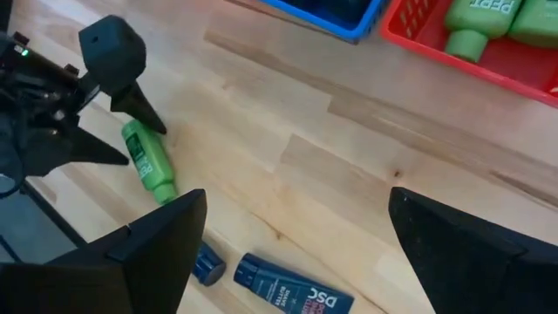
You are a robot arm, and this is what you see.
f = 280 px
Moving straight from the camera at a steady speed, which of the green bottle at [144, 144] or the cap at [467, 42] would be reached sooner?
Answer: the cap
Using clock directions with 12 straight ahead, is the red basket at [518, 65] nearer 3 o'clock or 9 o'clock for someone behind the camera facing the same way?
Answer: 3 o'clock
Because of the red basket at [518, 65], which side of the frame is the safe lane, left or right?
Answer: left
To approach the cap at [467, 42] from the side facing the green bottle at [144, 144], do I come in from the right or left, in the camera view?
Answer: left
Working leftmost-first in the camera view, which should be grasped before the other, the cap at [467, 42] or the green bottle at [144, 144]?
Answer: the green bottle
